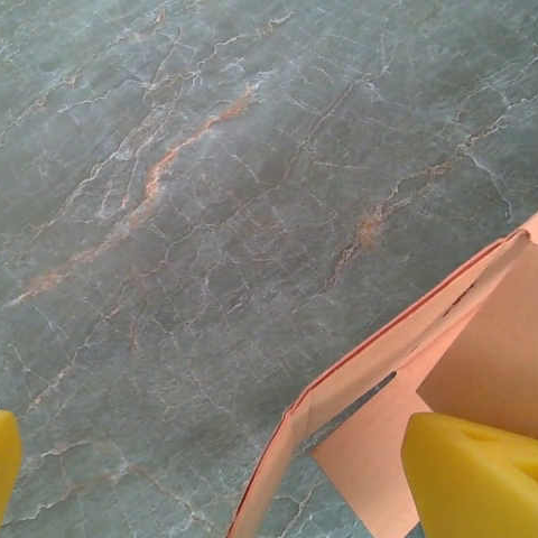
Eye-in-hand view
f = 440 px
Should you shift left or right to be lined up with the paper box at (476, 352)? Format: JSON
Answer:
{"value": "right"}
